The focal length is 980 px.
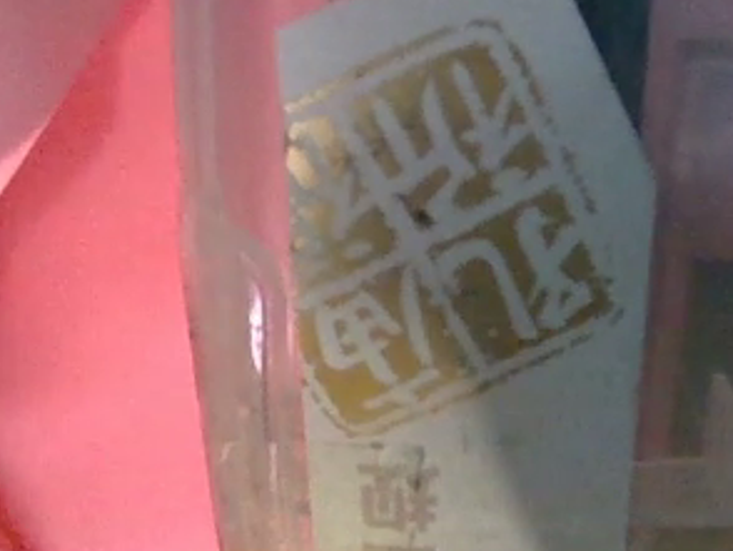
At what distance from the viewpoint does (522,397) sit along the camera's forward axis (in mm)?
68

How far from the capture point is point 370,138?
0.214ft

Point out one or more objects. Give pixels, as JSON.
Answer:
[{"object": "clear plastic case", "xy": [509, 295]}]

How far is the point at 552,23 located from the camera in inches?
2.47

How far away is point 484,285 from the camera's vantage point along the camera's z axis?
6.6cm

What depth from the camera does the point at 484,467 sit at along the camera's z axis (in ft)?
0.226

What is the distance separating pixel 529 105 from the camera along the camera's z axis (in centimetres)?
6.3

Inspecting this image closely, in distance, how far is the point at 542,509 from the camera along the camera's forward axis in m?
0.069
